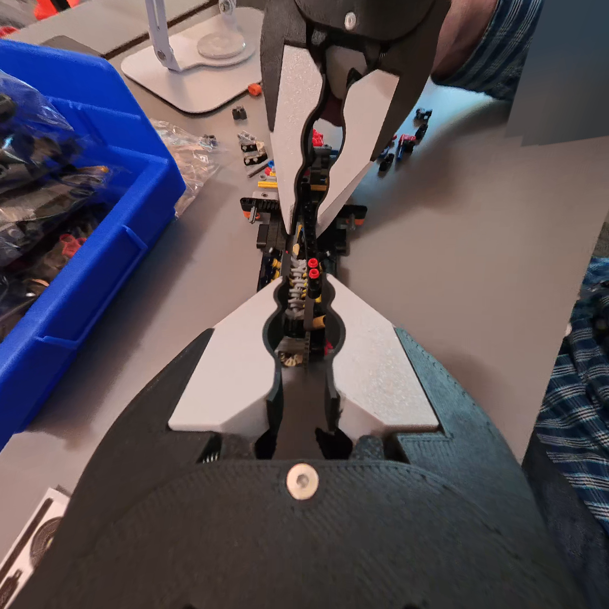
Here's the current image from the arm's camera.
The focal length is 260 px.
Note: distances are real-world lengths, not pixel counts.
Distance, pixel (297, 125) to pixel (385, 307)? 5.3 inches
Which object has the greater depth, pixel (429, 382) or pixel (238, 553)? pixel (429, 382)
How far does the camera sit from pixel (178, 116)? 11.4 inches
